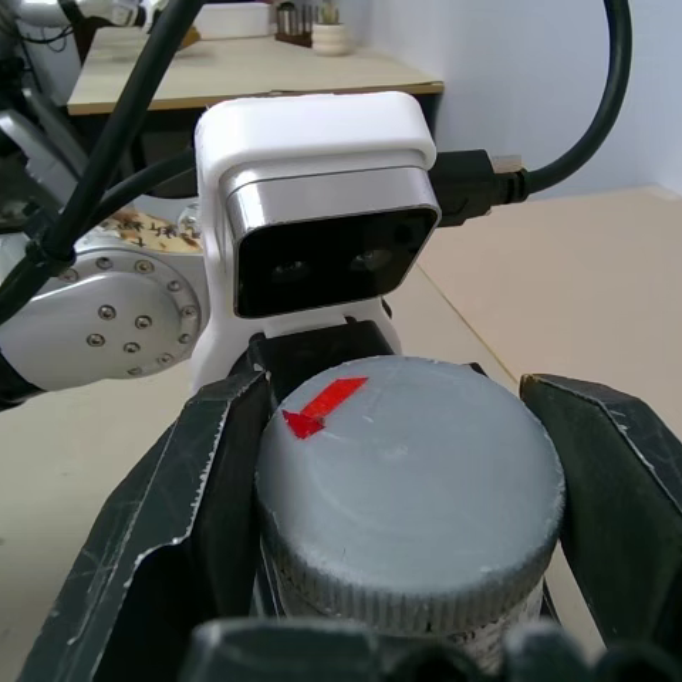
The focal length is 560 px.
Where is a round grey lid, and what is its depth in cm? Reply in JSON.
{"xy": [411, 498], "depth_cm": 7.8}
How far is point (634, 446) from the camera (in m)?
0.07
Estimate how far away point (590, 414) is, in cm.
8.0
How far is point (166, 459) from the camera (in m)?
0.07
